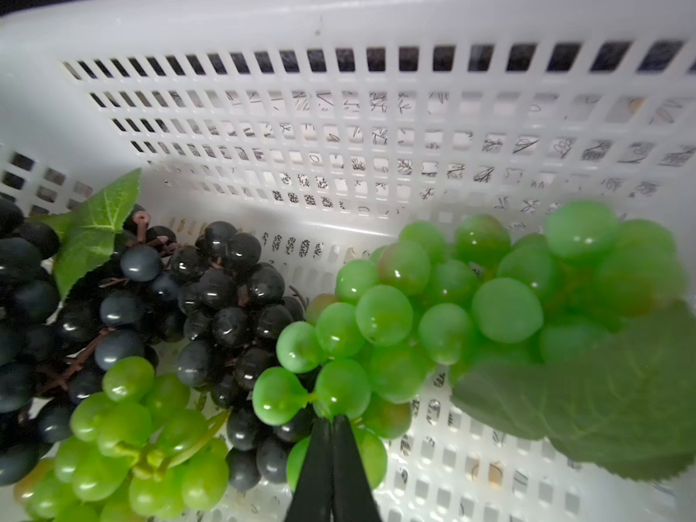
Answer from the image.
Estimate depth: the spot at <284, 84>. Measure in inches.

Approx. 4.3 in.

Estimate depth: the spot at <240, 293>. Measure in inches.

Approx. 5.4 in.

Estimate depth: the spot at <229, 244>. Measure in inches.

Approx. 5.8 in.

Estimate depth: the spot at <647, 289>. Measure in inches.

Approx. 3.3 in.

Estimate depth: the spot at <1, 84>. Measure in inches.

Approx. 5.1 in.

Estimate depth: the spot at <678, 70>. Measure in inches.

Approx. 3.4 in.

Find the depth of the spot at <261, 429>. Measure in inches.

Approx. 4.7 in.

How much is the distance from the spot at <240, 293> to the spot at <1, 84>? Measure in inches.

Approx. 5.8 in.

